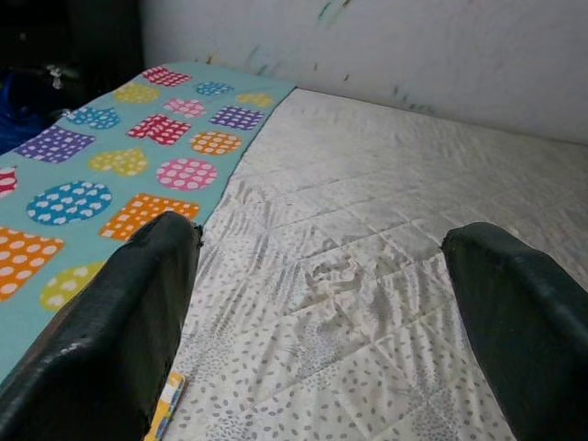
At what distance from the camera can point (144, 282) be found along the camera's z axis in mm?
66

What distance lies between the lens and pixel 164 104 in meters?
1.068

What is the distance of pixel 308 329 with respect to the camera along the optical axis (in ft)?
1.742

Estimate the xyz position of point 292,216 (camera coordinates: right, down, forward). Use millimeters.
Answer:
(-4, 0, 742)

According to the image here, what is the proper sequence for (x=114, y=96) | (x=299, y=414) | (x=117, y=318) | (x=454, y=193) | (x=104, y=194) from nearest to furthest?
(x=117, y=318) → (x=299, y=414) → (x=104, y=194) → (x=454, y=193) → (x=114, y=96)

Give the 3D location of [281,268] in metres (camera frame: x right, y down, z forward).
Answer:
(-0.022, 0.087, 0.622)

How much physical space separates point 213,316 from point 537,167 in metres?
1.045

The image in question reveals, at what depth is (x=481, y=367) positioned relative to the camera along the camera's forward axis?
8.7cm

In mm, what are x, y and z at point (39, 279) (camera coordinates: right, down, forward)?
(-369, 92, 539)

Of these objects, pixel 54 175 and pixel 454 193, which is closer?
pixel 54 175

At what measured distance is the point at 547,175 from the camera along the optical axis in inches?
41.92

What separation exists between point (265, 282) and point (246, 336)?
104 mm

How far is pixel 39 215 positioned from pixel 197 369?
0.422 metres

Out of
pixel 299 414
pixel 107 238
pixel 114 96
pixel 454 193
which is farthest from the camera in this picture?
pixel 114 96

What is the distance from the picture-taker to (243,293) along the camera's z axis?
0.570 metres

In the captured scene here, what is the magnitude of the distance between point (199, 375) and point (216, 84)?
1.015m

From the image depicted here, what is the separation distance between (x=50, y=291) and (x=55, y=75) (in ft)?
3.072

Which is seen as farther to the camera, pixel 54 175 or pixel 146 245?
pixel 54 175

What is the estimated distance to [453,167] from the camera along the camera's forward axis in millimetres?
1021

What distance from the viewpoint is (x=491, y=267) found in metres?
0.080

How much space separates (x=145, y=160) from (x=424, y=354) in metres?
0.680

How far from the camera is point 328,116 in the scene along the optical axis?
1.196 metres
